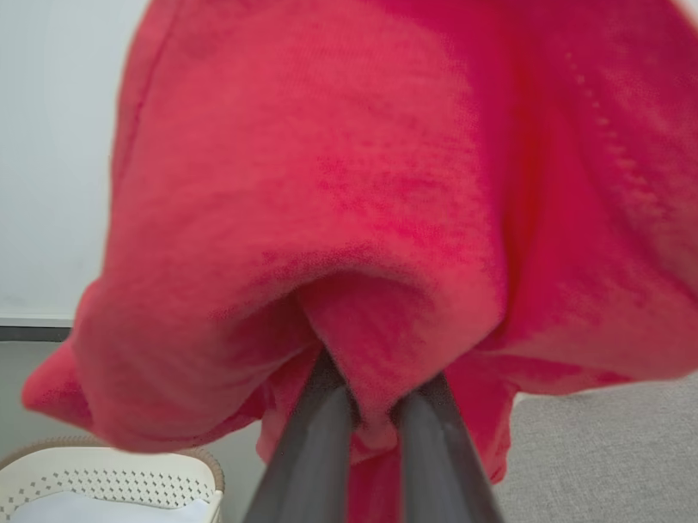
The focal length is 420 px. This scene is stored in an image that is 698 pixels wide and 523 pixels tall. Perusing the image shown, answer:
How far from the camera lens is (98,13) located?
681 mm

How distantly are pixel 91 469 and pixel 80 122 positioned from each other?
564mm

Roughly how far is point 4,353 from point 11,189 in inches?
15.10

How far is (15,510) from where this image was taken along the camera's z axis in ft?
1.747

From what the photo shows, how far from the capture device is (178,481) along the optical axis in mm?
546

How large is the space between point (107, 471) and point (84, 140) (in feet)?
1.814

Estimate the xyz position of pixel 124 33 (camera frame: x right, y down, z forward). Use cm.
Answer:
(-35.1, -35.6, 69.1)

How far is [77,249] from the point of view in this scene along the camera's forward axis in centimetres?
87.8

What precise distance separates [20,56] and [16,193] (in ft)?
0.828

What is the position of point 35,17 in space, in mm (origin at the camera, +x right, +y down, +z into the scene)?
(-491, -382, 692)

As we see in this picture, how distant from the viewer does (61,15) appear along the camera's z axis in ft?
2.253

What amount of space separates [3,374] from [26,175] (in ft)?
1.367

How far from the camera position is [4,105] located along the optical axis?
0.759m

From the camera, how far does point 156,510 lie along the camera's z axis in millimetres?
566

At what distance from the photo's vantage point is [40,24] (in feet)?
2.281

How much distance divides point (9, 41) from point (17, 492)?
682 millimetres

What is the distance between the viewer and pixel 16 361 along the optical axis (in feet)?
3.052

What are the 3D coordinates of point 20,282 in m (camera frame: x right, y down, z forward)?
(-0.693, 0.046, 0.927)
